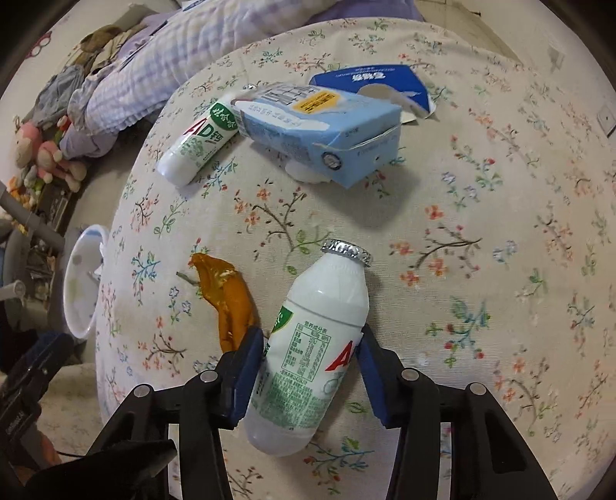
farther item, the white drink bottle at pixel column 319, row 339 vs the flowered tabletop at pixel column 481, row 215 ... the flowered tabletop
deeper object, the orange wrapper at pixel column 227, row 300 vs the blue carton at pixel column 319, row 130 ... the orange wrapper
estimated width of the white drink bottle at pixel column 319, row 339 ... 4 cm
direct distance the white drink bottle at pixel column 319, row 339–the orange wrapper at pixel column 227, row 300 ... 7 cm
